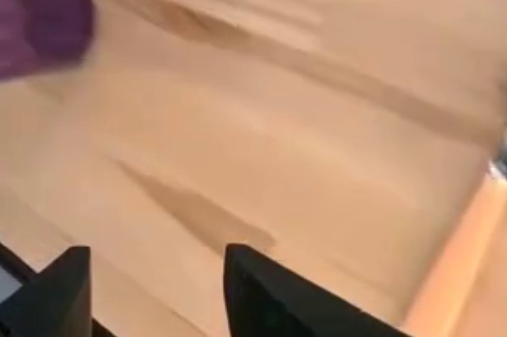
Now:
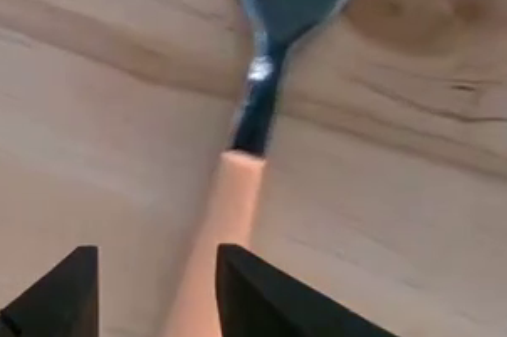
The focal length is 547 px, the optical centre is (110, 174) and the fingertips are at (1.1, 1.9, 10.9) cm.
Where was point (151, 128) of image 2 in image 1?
[432, 161]
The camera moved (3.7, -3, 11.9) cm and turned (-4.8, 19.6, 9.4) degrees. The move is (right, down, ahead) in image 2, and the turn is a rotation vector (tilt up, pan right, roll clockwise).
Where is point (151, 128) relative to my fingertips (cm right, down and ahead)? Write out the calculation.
Match in image 1: (432, 161)
Lens distortion: small
Without the rotation = (432, 161) rotated by (4.8, -19.6, -9.4) degrees = (208, 87)
Shift in x = 208 - 151 = 57 px
Pixels from centre = 208 - 110 = 98 px
Depth = (focal length * move right - pixels from centre * move ahead) / shift = (547 * 3.7 - 98 * 11.9) / 57 = (2023.9 - 1166.2) / 57 = 857.7 / 57 = 15.0 cm
Right of the camera = (x - centre x) * depth / focal length = (151 - 110) * 15.0 / 547 = 1.1 cm
Down from the camera = (y - centre y) * depth / focal length = (128 - 174) * 15.0 / 547 = -1.3 cm
From the fingertips = (right, down, depth) - fingertips = (1.1, -1.3, 15.0) - (1.1, 1.9, 10.9) = (0.0, -3.2, 4.1) cm
Between the fingers? no
